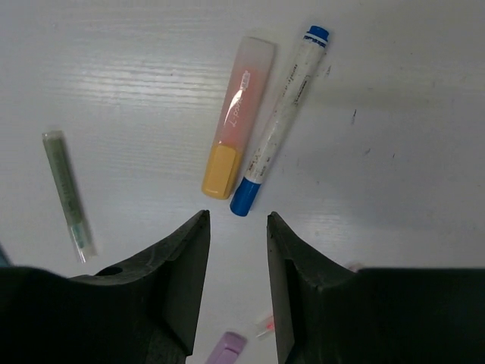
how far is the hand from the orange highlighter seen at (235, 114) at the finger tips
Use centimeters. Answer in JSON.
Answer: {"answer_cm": 9.1}
